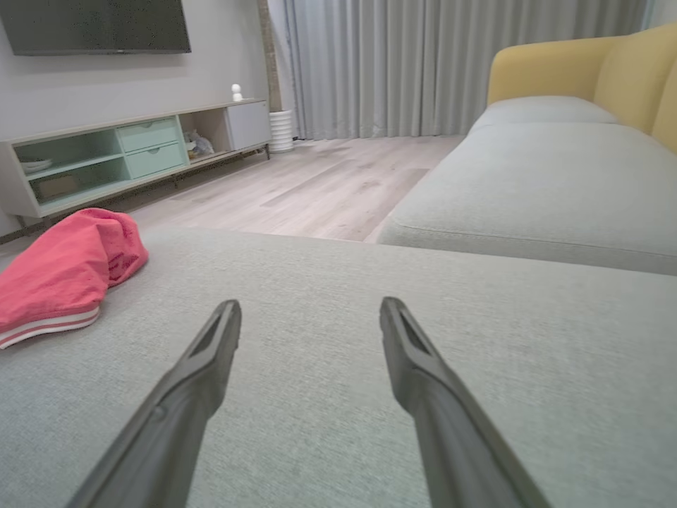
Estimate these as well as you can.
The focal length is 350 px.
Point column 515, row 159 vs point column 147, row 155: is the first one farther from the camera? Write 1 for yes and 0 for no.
0
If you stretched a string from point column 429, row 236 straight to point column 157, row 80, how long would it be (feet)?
Approximately 8.6 feet.
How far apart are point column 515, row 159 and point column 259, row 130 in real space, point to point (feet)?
Approximately 8.1 feet.
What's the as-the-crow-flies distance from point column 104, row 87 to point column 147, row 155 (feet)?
Approximately 1.7 feet.
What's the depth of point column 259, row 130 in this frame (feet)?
Approximately 9.6 feet.
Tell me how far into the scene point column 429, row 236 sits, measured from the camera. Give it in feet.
Approximately 1.9 feet.
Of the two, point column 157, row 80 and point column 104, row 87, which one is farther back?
Point column 157, row 80.
